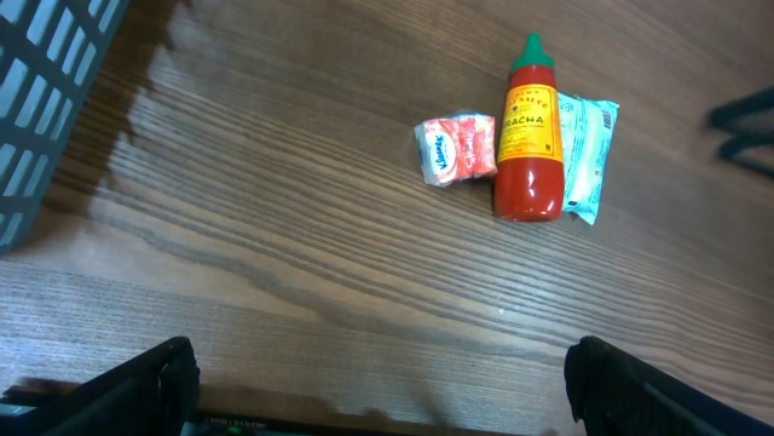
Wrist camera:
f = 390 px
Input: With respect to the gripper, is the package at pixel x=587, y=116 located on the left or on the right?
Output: right
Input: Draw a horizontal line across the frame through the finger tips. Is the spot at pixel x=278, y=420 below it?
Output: yes
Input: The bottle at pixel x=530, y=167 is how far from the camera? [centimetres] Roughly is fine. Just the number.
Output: 33
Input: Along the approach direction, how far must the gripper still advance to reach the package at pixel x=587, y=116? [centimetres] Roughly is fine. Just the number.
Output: 31
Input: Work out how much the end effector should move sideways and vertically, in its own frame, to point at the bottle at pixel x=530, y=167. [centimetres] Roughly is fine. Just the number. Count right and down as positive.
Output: [12, 4]
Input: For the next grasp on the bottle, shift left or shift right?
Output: right
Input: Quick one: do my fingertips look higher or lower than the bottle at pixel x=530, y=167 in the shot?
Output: lower
